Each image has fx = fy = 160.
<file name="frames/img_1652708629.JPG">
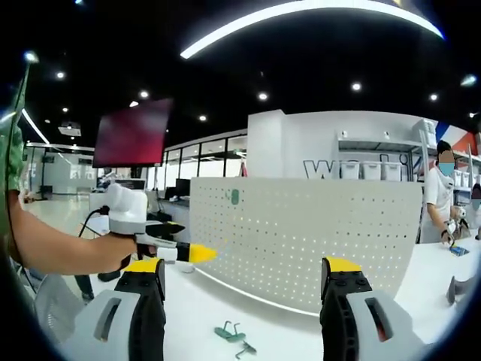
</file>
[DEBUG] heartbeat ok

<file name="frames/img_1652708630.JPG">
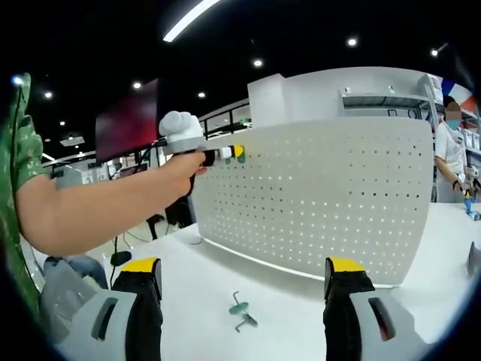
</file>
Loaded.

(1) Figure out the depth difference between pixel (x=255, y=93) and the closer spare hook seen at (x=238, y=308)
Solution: Roughly 239.3 centimetres
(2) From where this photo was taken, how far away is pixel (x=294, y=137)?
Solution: Roughly 30.2 centimetres
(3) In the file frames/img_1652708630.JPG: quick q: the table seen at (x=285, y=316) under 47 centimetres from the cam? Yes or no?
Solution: Yes
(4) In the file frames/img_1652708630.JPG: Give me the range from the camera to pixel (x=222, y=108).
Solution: Roughly 423.8 centimetres
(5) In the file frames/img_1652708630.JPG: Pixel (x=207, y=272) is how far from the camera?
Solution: Roughly 40.5 centimetres
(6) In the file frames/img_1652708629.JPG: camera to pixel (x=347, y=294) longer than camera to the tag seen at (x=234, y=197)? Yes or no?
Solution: No
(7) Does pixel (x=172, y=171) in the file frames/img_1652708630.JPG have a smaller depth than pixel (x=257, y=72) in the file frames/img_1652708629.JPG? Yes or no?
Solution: Yes
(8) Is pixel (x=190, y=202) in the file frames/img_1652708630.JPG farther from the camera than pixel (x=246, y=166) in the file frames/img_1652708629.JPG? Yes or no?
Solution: No
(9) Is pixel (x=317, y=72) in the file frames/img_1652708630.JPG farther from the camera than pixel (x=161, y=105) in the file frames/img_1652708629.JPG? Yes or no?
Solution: Yes
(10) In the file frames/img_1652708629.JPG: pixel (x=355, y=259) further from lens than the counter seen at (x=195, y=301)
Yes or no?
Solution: No
